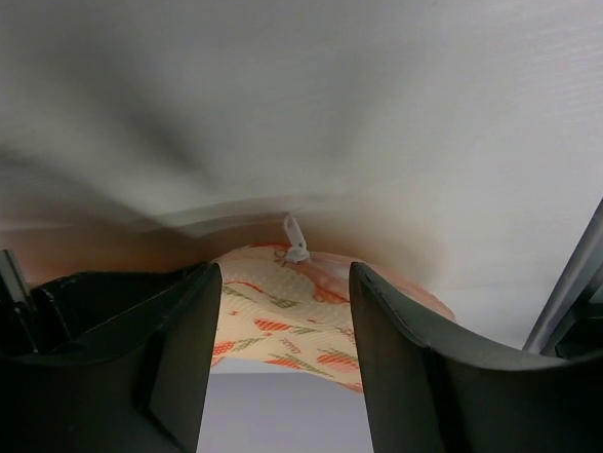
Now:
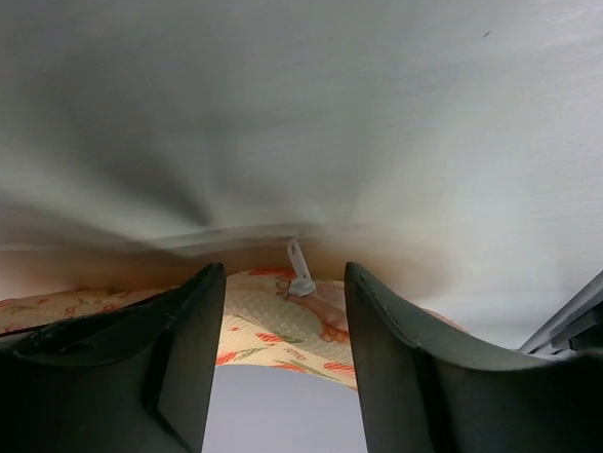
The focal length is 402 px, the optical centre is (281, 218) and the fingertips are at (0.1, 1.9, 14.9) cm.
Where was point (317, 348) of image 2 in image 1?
[310, 311]
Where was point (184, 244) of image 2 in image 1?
[189, 222]
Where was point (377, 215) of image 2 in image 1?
[365, 189]
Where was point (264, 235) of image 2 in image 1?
[262, 211]
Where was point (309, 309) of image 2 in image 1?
[303, 273]
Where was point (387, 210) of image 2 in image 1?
[373, 181]
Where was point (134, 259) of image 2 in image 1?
[143, 239]
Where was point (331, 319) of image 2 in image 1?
[323, 282]
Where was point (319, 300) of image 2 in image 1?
[312, 266]
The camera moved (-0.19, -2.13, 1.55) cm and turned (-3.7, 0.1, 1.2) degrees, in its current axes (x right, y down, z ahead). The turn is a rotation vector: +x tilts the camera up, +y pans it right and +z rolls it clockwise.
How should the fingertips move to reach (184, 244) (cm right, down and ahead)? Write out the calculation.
Same point in image 1: (189, 222)
Lens distortion: small
With the camera's turn undone = (189, 222) rotated by (3.7, -0.1, -1.2) degrees = (188, 198)
Parallax in y = 198 − 244 = -46 px
Pixels from centre = 198 − 218 = -20 px
Depth = (focal length × move down − pixels from centre × move ahead) / parallax = (402 × (-2.13) − (-20) × 1.55) / (-46) = (-856.26 − (-31)) / (-46) = -825.26 / (-46) = 17.9 cm
Right of the camera = (x − centre x) × depth / focal length = (184 − 281) × 17.9 / 402 = -4.3 cm
Down from the camera = (y − centre y) × depth / focal length = (244 − 218) × 17.9 / 402 = 1.2 cm
Offset = (right, down, depth) − fingertips = (-4.3, 1.2, 17.9) − (0.1, 1.9, 14.9) = (-4.4, -0.7, 3.0) cm
Would closing now pinch that exact spot? no
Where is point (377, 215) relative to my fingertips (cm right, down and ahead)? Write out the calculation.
Same point in image 1: (365, 189)
Lens distortion: small
With the camera's turn undone = (365, 189) rotated by (3.7, -0.1, -1.2) degrees = (364, 161)
Parallax in y = 161 − 215 = -54 px
Pixels from centre = 161 − 218 = -57 px
Depth = (focal length × move down − pixels from centre × move ahead) / parallax = (402 × (-2.13) − (-57) × 1.55) / (-54) = (-856.26 − (-88.35)) / (-54) = -767.91 / (-54) = 14.2 cm
Right of the camera = (x − centre x) × depth / focal length = (377 − 281) × 14.2 / 402 = 3.4 cm
Down from the camera = (y − centre y) × depth / focal length = (215 − 218) × 14.2 / 402 = -0.1 cm
Offset = (right, down, depth) − fingertips = (3.4, -0.1, 14.2) − (0.1, 1.9, 14.9) = (3.3, -2.0, -0.7) cm
Would closing now pinch that exact spot? maybe
